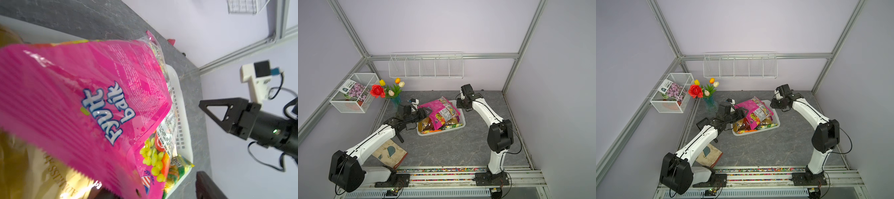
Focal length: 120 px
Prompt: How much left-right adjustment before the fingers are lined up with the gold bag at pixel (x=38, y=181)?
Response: Left 10.9 cm.

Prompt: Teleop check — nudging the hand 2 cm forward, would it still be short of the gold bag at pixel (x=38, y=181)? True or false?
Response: False.

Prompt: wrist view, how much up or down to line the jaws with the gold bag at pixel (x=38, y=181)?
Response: Down 1.8 cm.

